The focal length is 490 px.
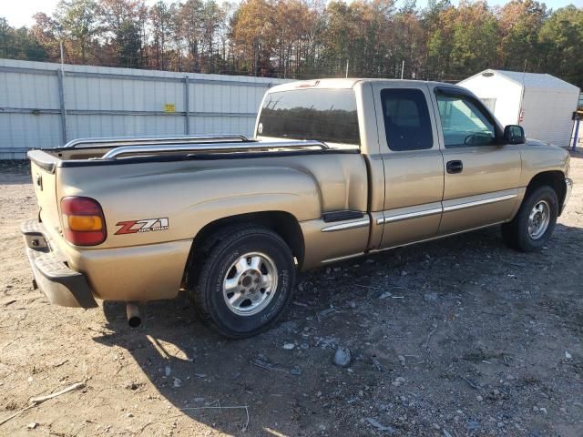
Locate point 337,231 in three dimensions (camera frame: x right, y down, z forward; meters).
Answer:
(0.37, 0.11, 3.93)

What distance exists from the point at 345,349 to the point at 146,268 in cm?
153

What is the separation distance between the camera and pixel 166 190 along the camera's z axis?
3.02 metres

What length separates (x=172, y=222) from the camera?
306 cm

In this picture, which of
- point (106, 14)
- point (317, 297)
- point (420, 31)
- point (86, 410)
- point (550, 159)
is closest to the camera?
point (86, 410)

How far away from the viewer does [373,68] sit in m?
51.2

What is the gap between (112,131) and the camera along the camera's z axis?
1427cm

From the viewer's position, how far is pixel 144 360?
3.36 meters

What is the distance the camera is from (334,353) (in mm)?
3471

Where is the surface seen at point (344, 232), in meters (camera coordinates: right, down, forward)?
(0.44, 0.12, 3.97)

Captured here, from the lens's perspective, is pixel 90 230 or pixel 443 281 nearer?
pixel 90 230

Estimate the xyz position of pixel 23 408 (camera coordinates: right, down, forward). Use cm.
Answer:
(-155, 110, 281)

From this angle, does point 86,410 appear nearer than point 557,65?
Yes

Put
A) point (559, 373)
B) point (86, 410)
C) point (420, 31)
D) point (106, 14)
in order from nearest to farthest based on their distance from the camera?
point (86, 410), point (559, 373), point (106, 14), point (420, 31)

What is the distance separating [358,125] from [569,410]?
8.40ft

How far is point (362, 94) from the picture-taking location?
163 inches

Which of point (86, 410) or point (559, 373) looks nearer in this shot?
point (86, 410)

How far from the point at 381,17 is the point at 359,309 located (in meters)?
64.0

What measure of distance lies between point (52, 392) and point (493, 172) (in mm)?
4433

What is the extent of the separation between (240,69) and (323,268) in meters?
48.5

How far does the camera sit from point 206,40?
52469 mm

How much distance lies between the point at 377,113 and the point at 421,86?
715 millimetres

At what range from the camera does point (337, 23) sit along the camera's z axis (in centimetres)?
5684
